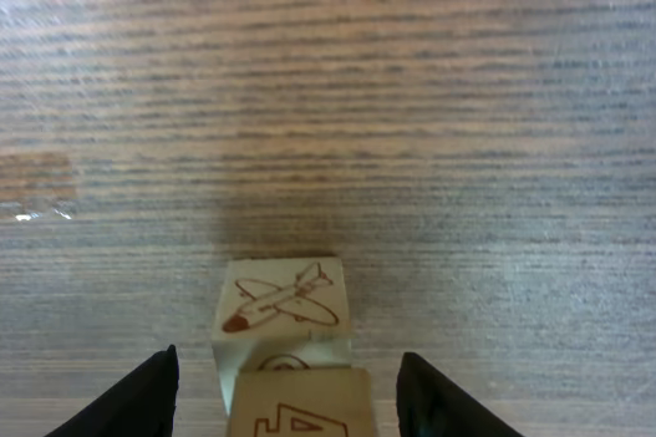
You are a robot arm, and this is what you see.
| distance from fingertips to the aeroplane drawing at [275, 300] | 0.7 inches |
